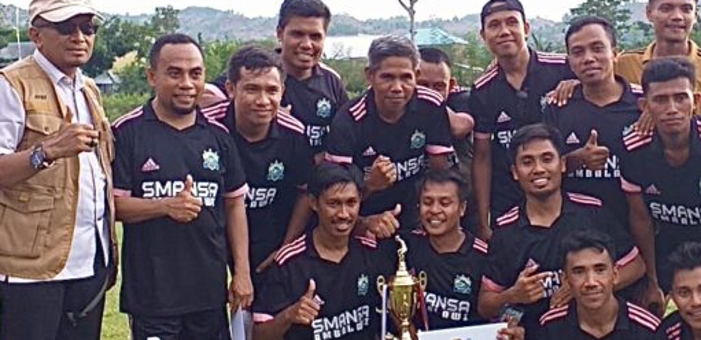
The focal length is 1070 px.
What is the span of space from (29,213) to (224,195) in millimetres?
990

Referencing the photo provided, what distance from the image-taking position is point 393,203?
5680mm

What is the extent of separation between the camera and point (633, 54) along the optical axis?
19.3 feet

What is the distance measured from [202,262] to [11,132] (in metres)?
1.03

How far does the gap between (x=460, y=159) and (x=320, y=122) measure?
33.9 inches

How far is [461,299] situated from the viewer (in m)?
5.25

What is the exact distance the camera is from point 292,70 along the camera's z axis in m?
5.78

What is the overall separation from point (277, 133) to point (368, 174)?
498 mm

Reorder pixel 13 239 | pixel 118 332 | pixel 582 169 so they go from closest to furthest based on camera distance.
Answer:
pixel 13 239
pixel 582 169
pixel 118 332

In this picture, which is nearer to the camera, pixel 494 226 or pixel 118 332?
pixel 494 226

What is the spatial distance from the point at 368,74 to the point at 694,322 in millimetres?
2054

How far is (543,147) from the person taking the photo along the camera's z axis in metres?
4.91

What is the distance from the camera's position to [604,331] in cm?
462

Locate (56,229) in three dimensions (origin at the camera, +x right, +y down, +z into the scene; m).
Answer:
(-1.15, 0.24, 4.31)

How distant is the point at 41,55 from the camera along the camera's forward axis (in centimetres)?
442

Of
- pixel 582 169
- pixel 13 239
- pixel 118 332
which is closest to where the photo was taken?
pixel 13 239

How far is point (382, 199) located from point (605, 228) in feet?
4.03

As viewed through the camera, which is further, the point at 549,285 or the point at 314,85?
the point at 314,85

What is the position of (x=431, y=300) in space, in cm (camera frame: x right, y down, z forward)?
(40, 65, 529)

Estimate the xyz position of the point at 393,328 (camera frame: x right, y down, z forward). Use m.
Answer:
(0.21, 0.77, 5.20)

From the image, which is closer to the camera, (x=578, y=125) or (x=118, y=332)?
(x=578, y=125)

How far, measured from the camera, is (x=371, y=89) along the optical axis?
5530 millimetres

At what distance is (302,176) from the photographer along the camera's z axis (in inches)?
218
